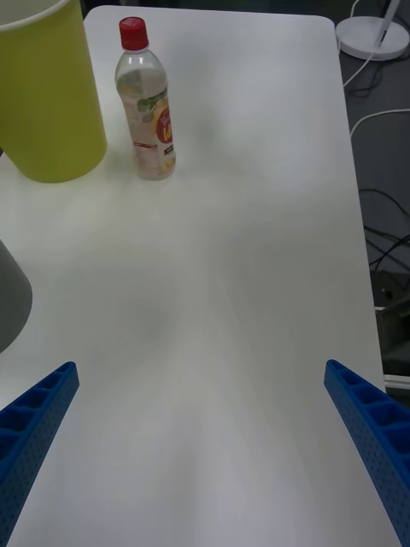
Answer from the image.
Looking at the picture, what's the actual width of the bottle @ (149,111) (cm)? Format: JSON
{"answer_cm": 5.7}
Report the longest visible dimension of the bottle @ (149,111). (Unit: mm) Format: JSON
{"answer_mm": 209}
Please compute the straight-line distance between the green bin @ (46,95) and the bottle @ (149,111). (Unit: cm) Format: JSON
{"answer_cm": 12.7}
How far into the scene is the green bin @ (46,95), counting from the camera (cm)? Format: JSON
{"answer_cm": 41.6}
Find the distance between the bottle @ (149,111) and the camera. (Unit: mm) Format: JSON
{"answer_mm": 433}
